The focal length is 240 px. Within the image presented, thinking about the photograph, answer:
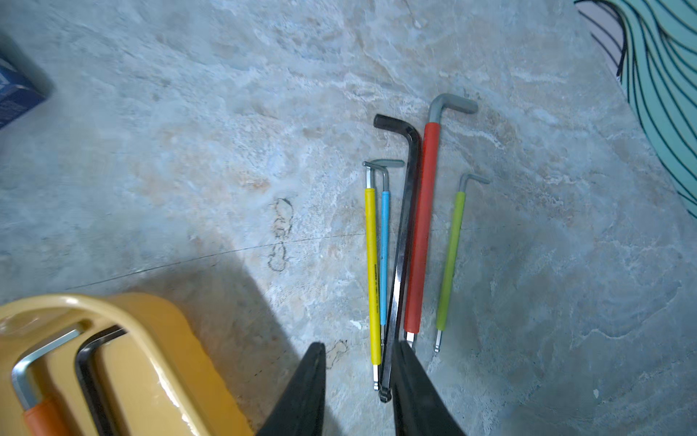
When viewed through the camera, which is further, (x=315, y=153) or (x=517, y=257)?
(x=517, y=257)

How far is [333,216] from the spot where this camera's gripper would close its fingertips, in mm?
130

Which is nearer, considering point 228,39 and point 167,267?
point 167,267

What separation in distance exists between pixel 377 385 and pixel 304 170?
0.183m

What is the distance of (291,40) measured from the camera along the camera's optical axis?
0.218m

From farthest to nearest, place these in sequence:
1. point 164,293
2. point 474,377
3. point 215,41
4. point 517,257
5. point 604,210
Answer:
point 604,210, point 517,257, point 474,377, point 215,41, point 164,293

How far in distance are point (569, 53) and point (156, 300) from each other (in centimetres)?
46.4

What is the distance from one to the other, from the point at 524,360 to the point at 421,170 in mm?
204

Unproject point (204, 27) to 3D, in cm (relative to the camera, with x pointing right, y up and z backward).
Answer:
(-12.3, 14.6, -20.3)

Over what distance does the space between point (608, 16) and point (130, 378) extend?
0.593 metres

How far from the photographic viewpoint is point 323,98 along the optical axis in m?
0.220

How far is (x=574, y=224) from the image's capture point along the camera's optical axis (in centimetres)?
26.9

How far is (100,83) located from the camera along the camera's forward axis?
18.4 cm

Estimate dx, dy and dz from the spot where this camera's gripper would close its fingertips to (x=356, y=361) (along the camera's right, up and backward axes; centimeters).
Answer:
(0.3, -6.5, -11.3)

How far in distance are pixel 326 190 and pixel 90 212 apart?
0.173 meters

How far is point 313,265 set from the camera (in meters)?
0.207

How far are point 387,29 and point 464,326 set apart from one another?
0.275 meters

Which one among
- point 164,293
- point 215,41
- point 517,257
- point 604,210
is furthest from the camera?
point 604,210

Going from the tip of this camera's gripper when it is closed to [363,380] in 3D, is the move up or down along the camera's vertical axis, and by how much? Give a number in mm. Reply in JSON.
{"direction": "down", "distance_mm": 80}

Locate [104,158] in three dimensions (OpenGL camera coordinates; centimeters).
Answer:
(-18.5, 3.9, -18.1)

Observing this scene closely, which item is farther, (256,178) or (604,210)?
(604,210)

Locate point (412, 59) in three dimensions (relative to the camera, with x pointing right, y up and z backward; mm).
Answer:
(59, 144, -241)

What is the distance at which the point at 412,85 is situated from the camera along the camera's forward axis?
9.42 inches

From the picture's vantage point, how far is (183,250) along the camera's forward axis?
188 mm

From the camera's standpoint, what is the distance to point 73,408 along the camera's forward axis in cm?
16.3

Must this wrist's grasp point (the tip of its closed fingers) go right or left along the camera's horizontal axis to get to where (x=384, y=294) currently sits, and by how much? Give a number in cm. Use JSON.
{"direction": "right", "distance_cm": 2.7}

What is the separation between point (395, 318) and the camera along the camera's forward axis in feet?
0.696
